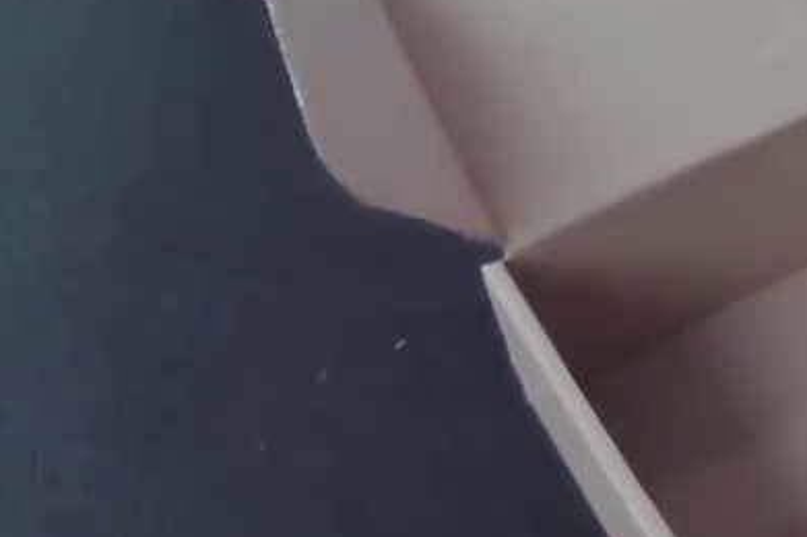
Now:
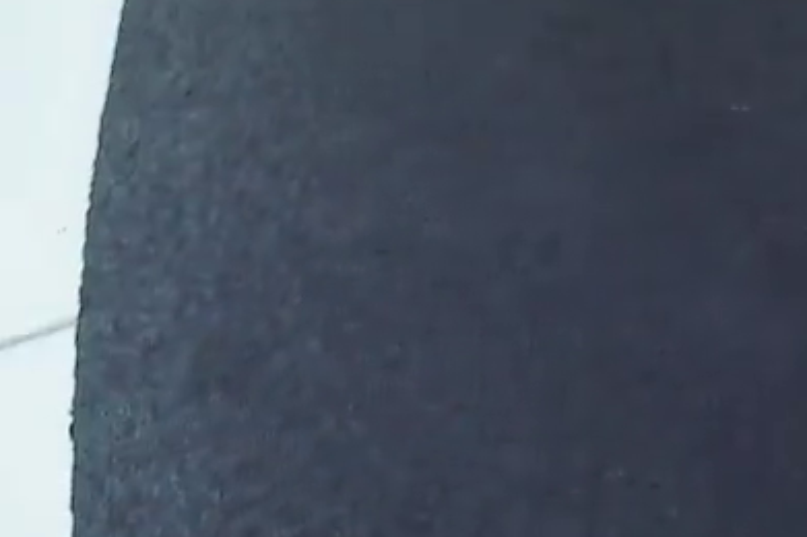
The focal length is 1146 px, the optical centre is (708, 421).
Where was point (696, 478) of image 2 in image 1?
out of view
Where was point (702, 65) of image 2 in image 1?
[223, 415]
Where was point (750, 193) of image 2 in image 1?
[279, 523]
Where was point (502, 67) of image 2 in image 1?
[78, 457]
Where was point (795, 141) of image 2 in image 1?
[306, 464]
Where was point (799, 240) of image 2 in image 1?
out of view
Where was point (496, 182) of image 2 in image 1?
out of view
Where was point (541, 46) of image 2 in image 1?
[102, 431]
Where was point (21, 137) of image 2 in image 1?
out of view
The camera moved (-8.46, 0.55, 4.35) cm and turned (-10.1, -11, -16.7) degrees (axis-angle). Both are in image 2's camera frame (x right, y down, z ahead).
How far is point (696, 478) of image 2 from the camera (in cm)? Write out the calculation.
Same point in image 1: out of view, so can't triangulate
Depth by eye ≈ 32.7 cm
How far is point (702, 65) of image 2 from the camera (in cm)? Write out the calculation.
Same point in image 1: (223, 415)
Lens distortion: too large to triangulate
Depth by eye ≈ 36.6 cm
